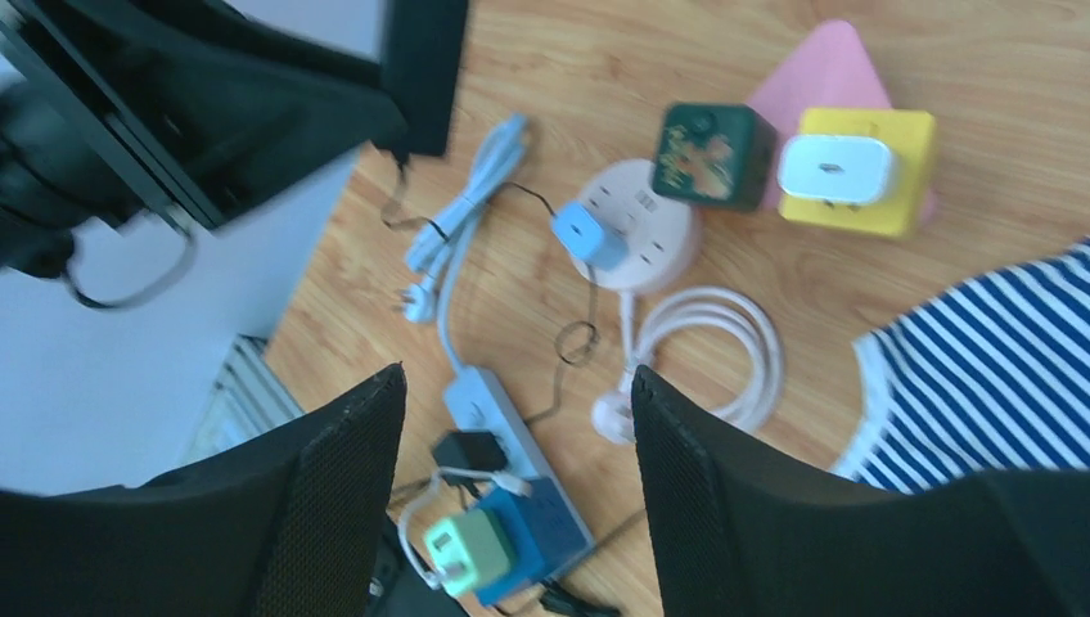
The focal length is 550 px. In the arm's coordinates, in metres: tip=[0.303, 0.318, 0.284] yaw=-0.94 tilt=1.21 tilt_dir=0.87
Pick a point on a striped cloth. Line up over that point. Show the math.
Striped cloth: at (974, 366)
Where the gripper would land: (748, 428)
Error right in the image ≈ 0.126 m
Error up in the image ≈ 0.030 m
Image right, in the arm's axes = (cos(yaw), sin(yaw)) = (cos(-0.94), sin(-0.94)) = (0.590, -0.808)
Image up, in the arm's axes = (-sin(yaw), cos(yaw)) = (0.808, 0.590)
Move = error right * image right + error up * image up = 0.126 * (0.590, -0.808) + 0.030 * (0.808, 0.590) = (0.099, -0.084) m
New position = tip + move = (0.303, 0.318) + (0.099, -0.084) = (0.402, 0.234) m
Length of the move = sqrt(0.099^2 + (-0.084)^2) = 0.130 m
Lined up before the move (within 0.02 m)? 0.130 >= 0.02, so no
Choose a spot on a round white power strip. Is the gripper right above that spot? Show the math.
Round white power strip: at (656, 221)
Where the gripper would land: (748, 428)
Error right in the image ≈ -0.042 m
Error up in the image ≈ 0.146 m
Image right, in the arm's axes = (cos(yaw), sin(yaw)) = (cos(-0.94), sin(-0.94)) = (0.590, -0.808)
Image up, in the arm's axes = (-sin(yaw), cos(yaw)) = (0.808, 0.590)
Move = error right * image right + error up * image up = -0.042 * (0.590, -0.808) + 0.146 * (0.808, 0.590) = (0.093, 0.120) m
New position = tip + move = (0.303, 0.318) + (0.093, 0.120) = (0.396, 0.438) m
Length of the move = sqrt(0.093^2 + 0.120^2) = 0.152 m
Lined up (within 0.02 m)? 0.152 >= 0.02, so no
